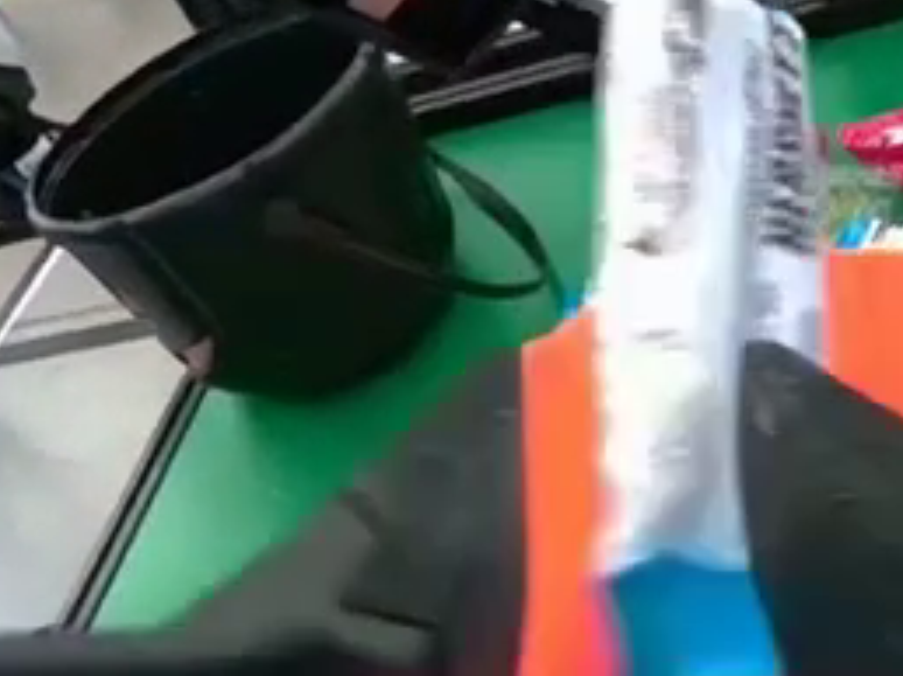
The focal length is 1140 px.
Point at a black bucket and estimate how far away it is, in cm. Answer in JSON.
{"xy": [236, 190], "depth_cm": 44.0}
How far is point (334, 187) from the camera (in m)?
0.467
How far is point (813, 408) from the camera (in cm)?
9.1
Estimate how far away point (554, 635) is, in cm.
30.6
